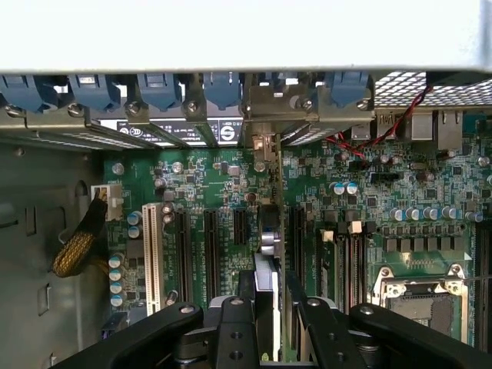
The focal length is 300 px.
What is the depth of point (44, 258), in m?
0.16
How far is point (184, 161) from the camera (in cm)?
21.6
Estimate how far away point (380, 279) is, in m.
0.22
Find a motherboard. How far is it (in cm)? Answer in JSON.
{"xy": [380, 230], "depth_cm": 22.4}
